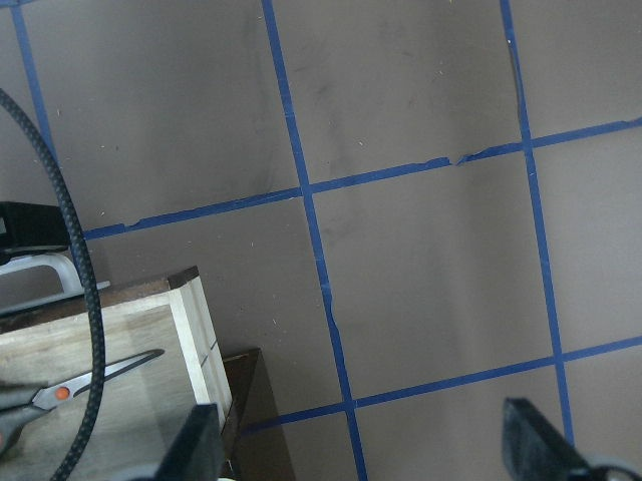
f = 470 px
Tell me how far it is between pixel (18, 60) and pixel (114, 302).
[a] 41.6 cm [b] 58.4 cm [c] 29.6 cm [d] 82.0 cm
c
Quick one: depth of pixel (114, 302)?
[a] 59.5 cm [b] 33.1 cm
b
Estimate the distance between the camera and pixel (502, 463).
[a] 52.6 cm [b] 36.3 cm [c] 110.0 cm [d] 76.1 cm
a
distance from camera to pixel (490, 433)?
[a] 52.1 cm [b] 32.2 cm
a
